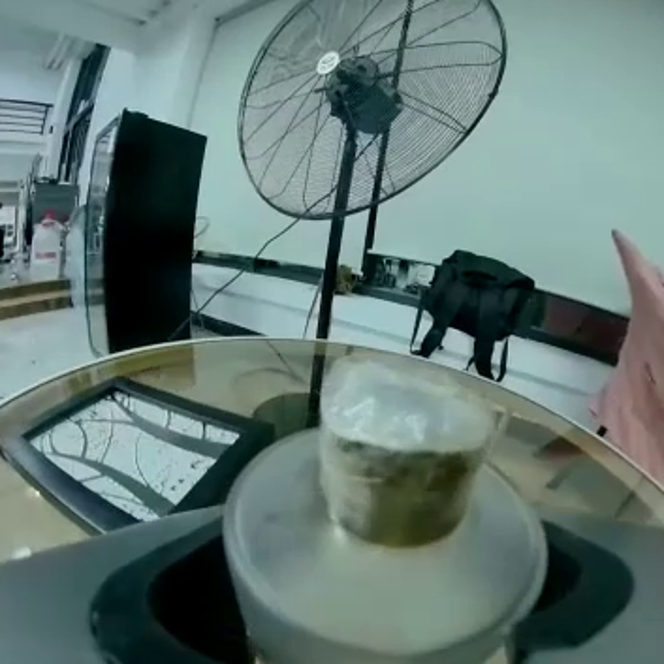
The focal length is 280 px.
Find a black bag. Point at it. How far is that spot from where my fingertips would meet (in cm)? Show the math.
Where the fingertips would meet: at (389, 486), depth ≈ 11.0 cm
Black bag: at (474, 300), depth ≈ 109.4 cm
Ahead = object depth − fingertip depth = 109.4 − 11.0 = 98.4 cm
Right of the fingertips ≈ 41.5 cm
Down from the fingertips ≈ -28.0 cm
Distance = √(ahead² + right² + down²) = √(98.4² + 41.5² + (-28.0)²) = 110.4 cm
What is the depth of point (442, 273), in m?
1.206
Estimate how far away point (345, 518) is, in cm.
6.7
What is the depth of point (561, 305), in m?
1.190
